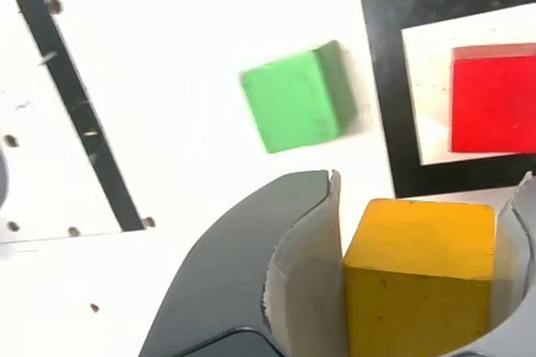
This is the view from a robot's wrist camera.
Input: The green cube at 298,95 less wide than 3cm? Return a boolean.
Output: False
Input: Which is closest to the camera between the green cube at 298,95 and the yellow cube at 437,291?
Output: Pretty sure it's the yellow cube.
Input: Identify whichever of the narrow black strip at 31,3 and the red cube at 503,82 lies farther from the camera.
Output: Farther: the narrow black strip
